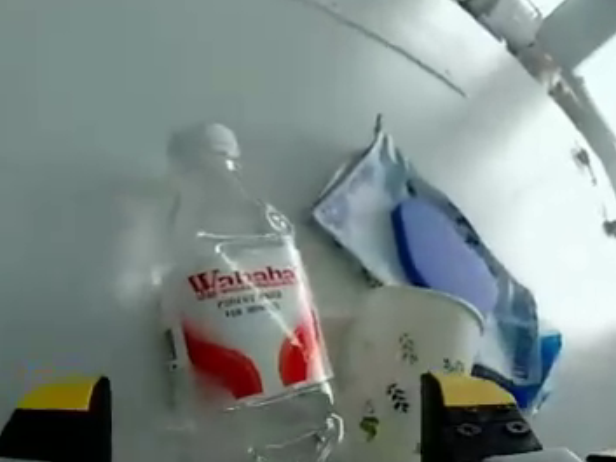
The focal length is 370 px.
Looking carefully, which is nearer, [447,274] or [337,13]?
[447,274]

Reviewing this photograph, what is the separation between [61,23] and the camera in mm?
178

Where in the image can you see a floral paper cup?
[409, 361]

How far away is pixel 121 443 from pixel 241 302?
82mm

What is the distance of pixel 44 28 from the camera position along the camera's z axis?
16.9 centimetres

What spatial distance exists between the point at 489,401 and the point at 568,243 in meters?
0.561

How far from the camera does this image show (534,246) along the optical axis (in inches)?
15.68

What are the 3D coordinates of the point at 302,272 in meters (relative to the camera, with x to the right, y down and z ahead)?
(-0.002, 0.015, 0.132)

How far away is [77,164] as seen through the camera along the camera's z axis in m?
0.153

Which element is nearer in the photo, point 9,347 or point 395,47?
point 9,347

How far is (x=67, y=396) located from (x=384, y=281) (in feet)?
0.576

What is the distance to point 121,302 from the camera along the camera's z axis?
5.57 inches

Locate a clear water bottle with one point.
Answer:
[246,335]

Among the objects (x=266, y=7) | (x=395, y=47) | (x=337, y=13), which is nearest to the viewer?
(x=266, y=7)

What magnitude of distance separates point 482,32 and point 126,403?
116.1cm

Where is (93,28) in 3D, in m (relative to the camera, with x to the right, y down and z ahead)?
(-0.139, -0.137, 0.190)

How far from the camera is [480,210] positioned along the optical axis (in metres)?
0.346

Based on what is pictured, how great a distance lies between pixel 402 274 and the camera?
0.226 metres

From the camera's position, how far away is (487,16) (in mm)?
1720
